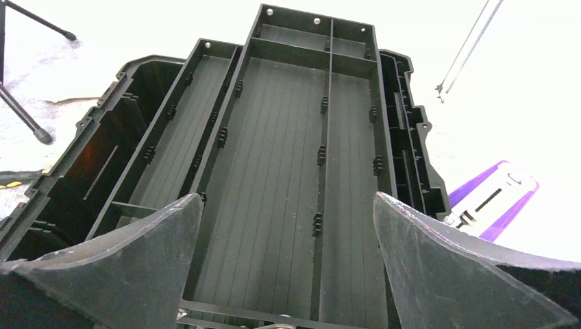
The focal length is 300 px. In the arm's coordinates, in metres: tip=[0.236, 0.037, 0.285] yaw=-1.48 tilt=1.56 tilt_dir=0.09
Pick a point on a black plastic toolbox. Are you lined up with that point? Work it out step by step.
Black plastic toolbox: at (275, 125)
Going straight down, the gripper lands at: (283, 261)
Error right in the image ~ -0.010 m
Error up in the image ~ 0.130 m
Image right, in the arm's axes = (cos(yaw), sin(yaw)) = (cos(-1.48), sin(-1.48)) = (0.091, -0.996)
Image up, in the arm's axes = (-sin(yaw), cos(yaw)) = (0.996, 0.091)
Move = error right * image right + error up * image up = -0.010 * (0.091, -0.996) + 0.130 * (0.996, 0.091) = (0.129, 0.022) m
New position = tip + move = (0.236, 0.037) + (0.129, 0.022) = (0.365, 0.059) m
Length of the move = sqrt(0.129**2 + 0.022**2) = 0.131 m
Lined up (within 0.02 m)? 0.131 >= 0.02, so no
